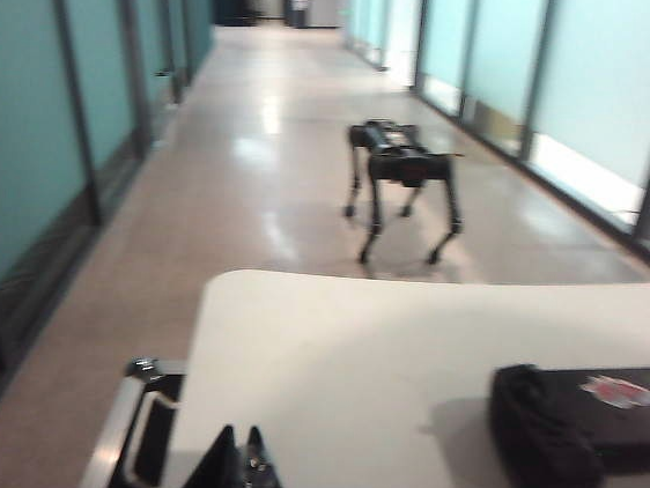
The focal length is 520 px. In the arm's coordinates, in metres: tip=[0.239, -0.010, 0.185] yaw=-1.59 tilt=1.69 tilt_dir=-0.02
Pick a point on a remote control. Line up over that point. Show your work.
Remote control: at (569, 426)
Spot straight below the gripper: below the picture
Offset right in the picture ≈ 0.194 m
Offset up in the picture ≈ 0.215 m
Picture right, in the arm's axes = (cos(yaw), sin(yaw)) = (cos(-1.59), sin(-1.59)) = (-0.019, -1.000)
Picture up, in the arm's axes = (-sin(yaw), cos(yaw)) = (1.000, -0.019)
Move = offset right · picture right + offset up · picture up = 0.194 · (-0.019, -1.000) + 0.215 · (1.000, -0.019) = (0.211, -0.198) m
New position = tip + move = (0.239, -0.010) + (0.211, -0.198) = (0.450, -0.208) m
Length of the move = √(0.211² + (-0.198)²) = 0.289 m
Lined up before moving (within 0.02 m)? 0.289 ≥ 0.02, so no
